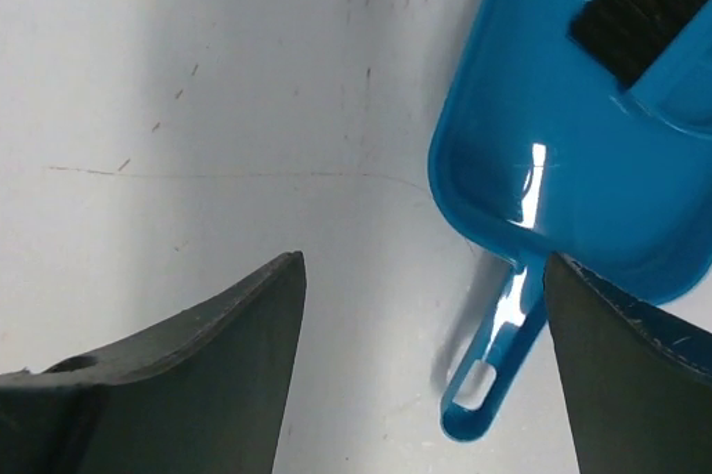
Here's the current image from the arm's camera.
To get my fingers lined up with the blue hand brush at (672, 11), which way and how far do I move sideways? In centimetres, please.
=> 9.0 to the right
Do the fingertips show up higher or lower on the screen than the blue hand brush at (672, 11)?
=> lower
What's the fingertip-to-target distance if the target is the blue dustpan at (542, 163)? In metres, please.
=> 0.083
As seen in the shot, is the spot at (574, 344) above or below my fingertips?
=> below
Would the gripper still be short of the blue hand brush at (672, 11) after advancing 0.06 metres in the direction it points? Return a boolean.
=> true
